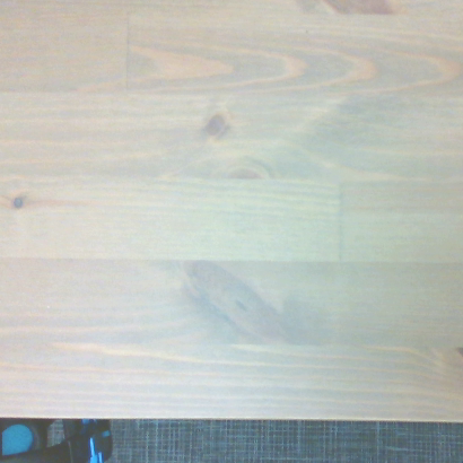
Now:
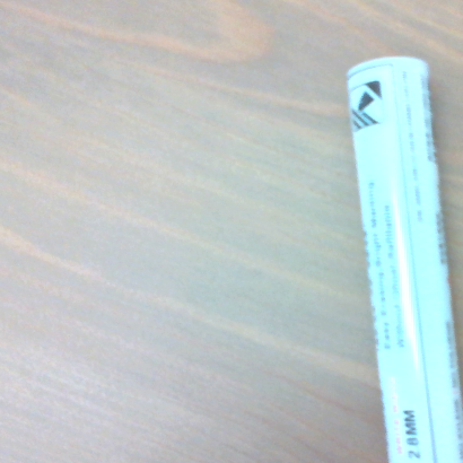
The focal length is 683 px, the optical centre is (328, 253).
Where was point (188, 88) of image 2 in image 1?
[436, 96]
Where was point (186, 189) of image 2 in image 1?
[449, 134]
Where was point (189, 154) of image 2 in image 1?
[445, 120]
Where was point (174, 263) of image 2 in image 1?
[455, 163]
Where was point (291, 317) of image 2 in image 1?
out of view
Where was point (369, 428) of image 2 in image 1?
out of view
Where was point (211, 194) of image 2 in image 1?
[459, 132]
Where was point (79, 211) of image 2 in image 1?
[413, 157]
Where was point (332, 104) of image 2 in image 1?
out of view
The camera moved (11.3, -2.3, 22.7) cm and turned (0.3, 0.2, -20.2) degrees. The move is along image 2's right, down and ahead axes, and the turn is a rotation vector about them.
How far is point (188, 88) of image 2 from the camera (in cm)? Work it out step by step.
Match in image 1: (436, 96)
Lens distortion: small
Corrected for the turn = (436, 96) rotated by (-0.3, -0.2, 20.2) degrees = (480, 146)
Disparity in x = 480 − 188 = 292 px
Pixels from centre = 480 − 328 = 152 px
Depth = (focal length × move right − pixels from centre × move ahead) / disparity = (683 × 11.3 − 152 × 22.7) / 292 = (7717.9 − 3450.4) / 292 = 4267.5 / 292 = 14.6 cm
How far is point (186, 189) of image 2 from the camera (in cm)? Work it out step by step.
Match in image 1: (449, 134)
Lens distortion: small
Corrected for the turn = (449, 134) rotated by (-0.3, -0.2, 20.2) degrees = (479, 186)
Disparity in x = 479 − 186 = 293 px
Pixels from centre = 479 − 328 = 151 px
Depth = (focal length × move right − pixels from centre × move ahead) / disparity = (683 × 11.3 − 151 × 22.7) / 293 = (7717.9 − 3427.7) / 293 = 4290.2 / 293 = 14.6 cm
